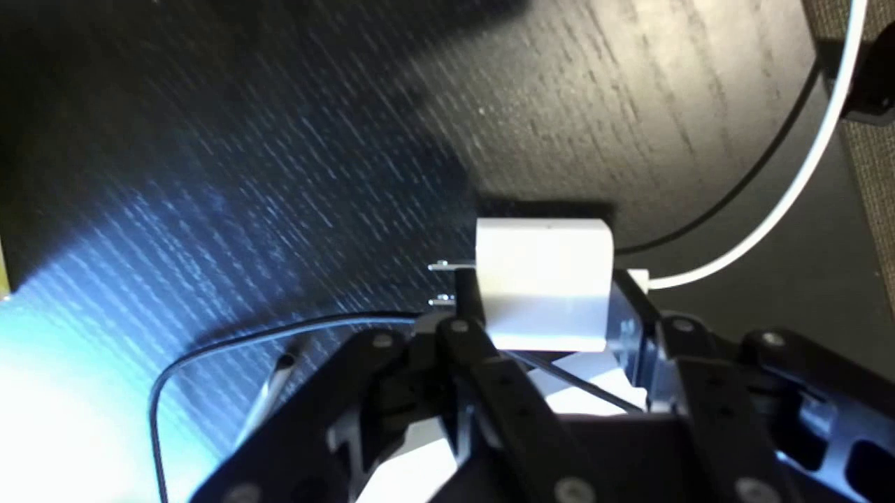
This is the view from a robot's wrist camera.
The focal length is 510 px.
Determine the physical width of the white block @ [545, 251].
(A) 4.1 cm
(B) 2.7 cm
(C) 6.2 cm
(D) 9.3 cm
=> A
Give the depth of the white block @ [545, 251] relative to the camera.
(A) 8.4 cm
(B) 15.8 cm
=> B
